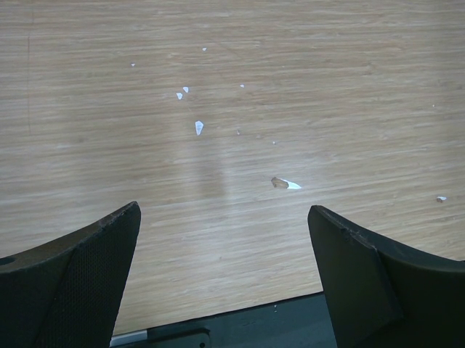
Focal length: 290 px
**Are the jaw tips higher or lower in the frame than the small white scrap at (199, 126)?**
lower

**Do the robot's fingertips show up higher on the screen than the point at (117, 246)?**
yes

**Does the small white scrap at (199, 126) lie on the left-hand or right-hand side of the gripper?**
left

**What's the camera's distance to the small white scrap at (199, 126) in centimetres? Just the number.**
32.7

